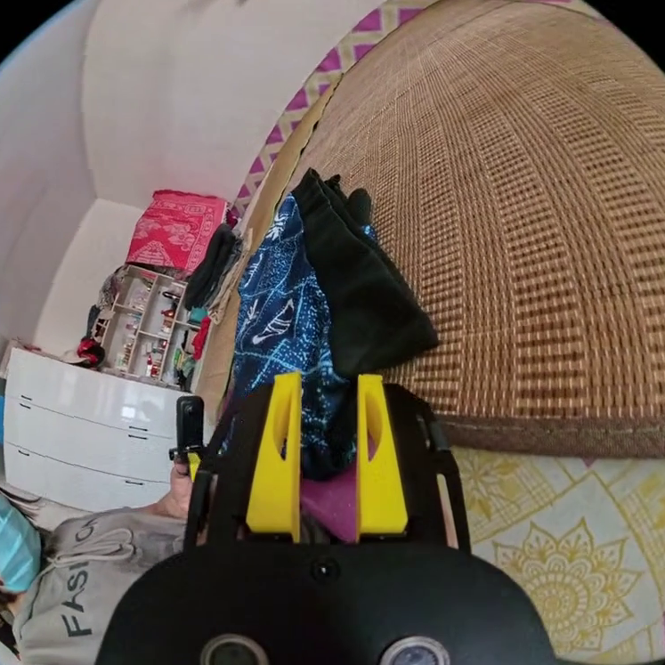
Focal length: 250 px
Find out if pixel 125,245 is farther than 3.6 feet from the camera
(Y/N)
Y

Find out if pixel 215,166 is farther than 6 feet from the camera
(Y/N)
Y

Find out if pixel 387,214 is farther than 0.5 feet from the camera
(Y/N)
Y

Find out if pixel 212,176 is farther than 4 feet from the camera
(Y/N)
Y

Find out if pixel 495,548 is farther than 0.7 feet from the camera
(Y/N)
N

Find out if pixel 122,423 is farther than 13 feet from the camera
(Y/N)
N

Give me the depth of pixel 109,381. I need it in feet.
6.2 feet

